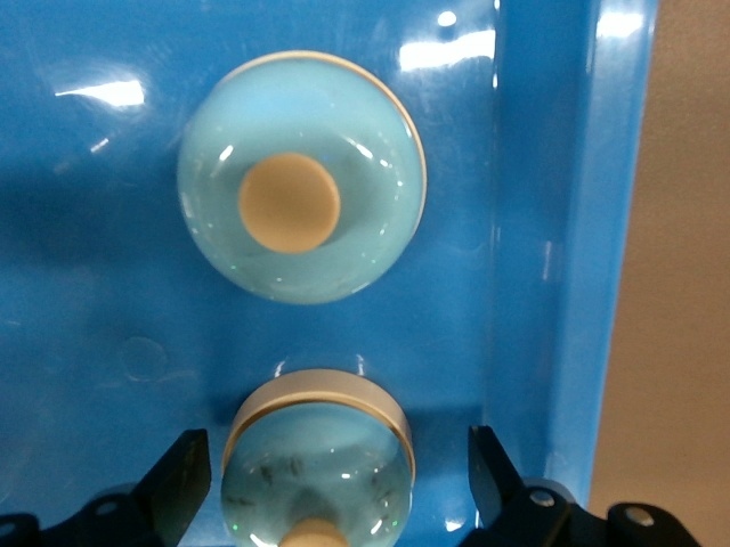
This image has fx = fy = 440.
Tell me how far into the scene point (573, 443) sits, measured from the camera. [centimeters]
12.4 cm.
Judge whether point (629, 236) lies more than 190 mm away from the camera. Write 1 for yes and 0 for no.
0
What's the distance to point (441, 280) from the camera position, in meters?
0.139 m.
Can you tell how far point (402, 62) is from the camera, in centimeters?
11.9 cm.
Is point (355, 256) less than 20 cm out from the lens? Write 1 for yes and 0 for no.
1
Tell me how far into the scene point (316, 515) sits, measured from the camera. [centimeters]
11.7 cm.
